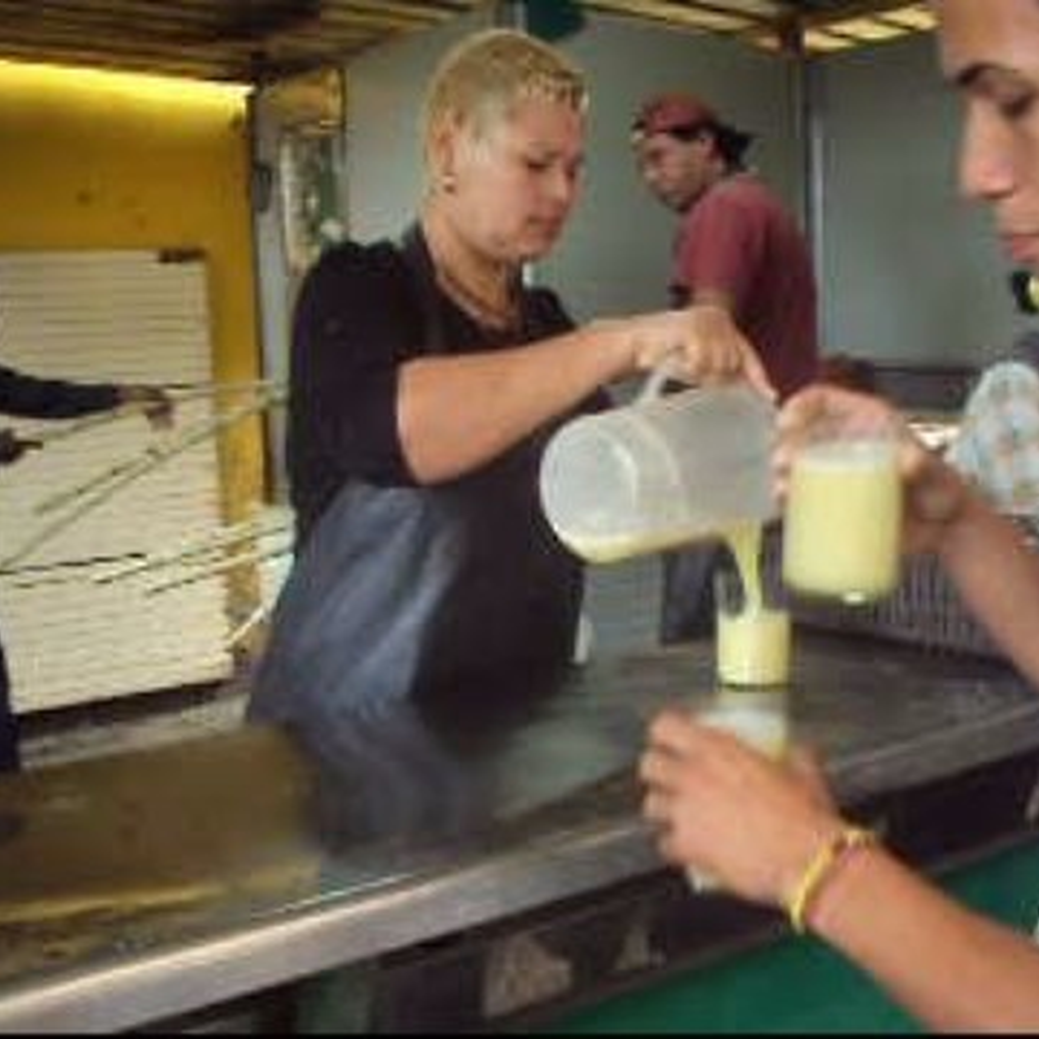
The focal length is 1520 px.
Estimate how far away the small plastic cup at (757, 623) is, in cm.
199.9
